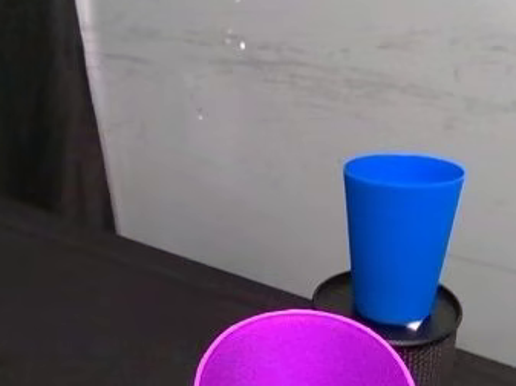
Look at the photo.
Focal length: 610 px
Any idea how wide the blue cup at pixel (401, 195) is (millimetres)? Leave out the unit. 50
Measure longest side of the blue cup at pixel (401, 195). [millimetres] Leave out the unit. 97
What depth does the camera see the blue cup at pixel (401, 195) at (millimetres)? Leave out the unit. 295
